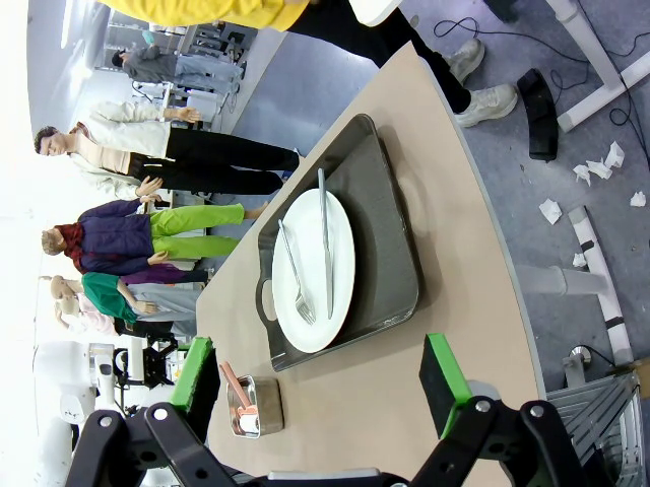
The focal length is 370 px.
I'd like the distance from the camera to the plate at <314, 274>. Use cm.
Around 58.3 centimetres.
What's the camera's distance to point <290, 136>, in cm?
Close to 275.2 centimetres.
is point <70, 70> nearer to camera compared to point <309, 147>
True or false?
false
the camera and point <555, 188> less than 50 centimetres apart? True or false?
false
